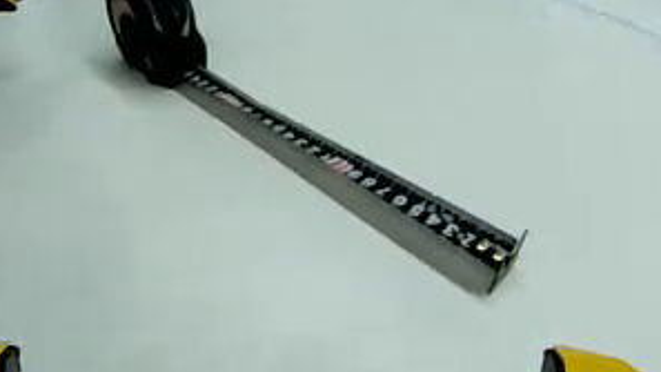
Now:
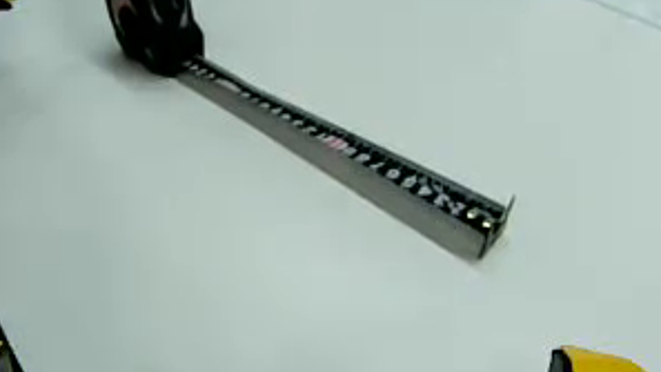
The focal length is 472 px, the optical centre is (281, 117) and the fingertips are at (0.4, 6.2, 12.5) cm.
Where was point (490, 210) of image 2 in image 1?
[502, 242]
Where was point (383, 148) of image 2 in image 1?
[391, 172]
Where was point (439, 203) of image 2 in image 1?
[448, 233]
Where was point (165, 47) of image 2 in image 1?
[166, 57]
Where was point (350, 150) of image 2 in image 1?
[355, 173]
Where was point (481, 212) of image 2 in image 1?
[492, 244]
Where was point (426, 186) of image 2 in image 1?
[434, 214]
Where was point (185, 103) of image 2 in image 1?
[186, 115]
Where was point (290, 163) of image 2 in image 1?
[292, 183]
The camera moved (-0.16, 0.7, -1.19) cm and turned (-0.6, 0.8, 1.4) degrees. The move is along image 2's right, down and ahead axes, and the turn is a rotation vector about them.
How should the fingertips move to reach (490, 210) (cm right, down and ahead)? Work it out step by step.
Same point in image 1: (502, 242)
Lens distortion: too large to triangulate
Estimated depth ≈ 20.2 cm
Right of the camera ≈ 9.8 cm
Down from the camera ≈ 4.3 cm
From the fingertips = (right, down, depth) − fingertips = (9.8, 4.3, 20.2) − (0.4, 6.2, 12.5) = (9.4, -1.9, 7.7) cm
Would the fingertips close on that exact spot? no
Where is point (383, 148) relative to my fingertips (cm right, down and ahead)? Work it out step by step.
Same point in image 1: (391, 172)
Lens distortion: too large to triangulate
Estimated depth ≈ 24.9 cm
Right of the camera = (x − centre x) × depth / focal length = (383 − 281) × 24.9 / 472 = 5.4 cm
Down from the camera = (y − centre y) × depth / focal length = (148 − 117) × 24.9 / 472 = 1.6 cm
From the fingertips = (right, down, depth) − fingertips = (5.4, 1.6, 24.9) − (0.4, 6.2, 12.5) = (5.0, -4.6, 12.4) cm
Would the fingertips close on that exact spot? no
